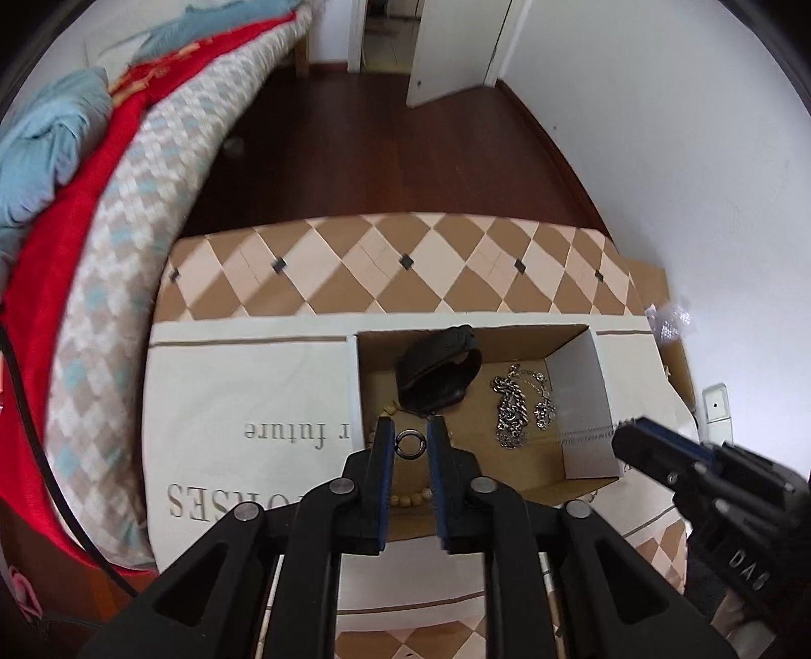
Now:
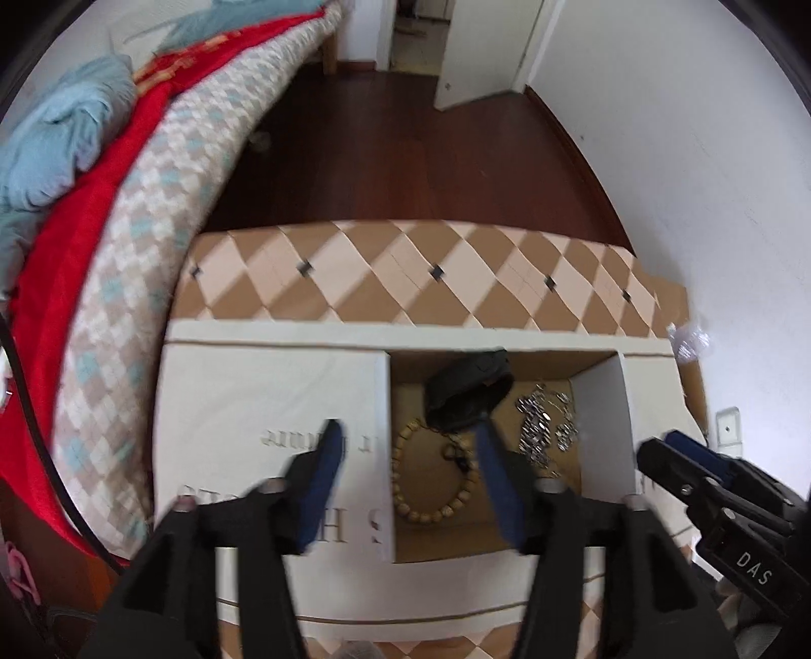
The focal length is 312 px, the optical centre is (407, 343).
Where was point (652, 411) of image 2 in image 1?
[630, 388]
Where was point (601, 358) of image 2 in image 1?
[573, 334]
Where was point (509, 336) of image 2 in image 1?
[479, 317]
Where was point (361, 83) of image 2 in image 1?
[333, 84]
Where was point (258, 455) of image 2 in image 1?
[241, 449]
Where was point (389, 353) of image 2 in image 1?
[357, 335]
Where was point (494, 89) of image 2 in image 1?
[466, 84]
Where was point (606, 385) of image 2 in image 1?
[580, 361]
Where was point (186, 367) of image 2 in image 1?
[170, 369]
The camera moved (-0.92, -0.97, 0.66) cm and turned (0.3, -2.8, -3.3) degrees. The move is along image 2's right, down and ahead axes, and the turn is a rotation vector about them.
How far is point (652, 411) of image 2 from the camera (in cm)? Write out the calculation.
In image 1: (630, 388)
Lens distortion: too large to triangulate
Estimated depth ≈ 26.0 cm
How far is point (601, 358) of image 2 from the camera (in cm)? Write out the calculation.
In image 1: (573, 334)
Lens distortion: too large to triangulate
Estimated depth ≈ 20.8 cm
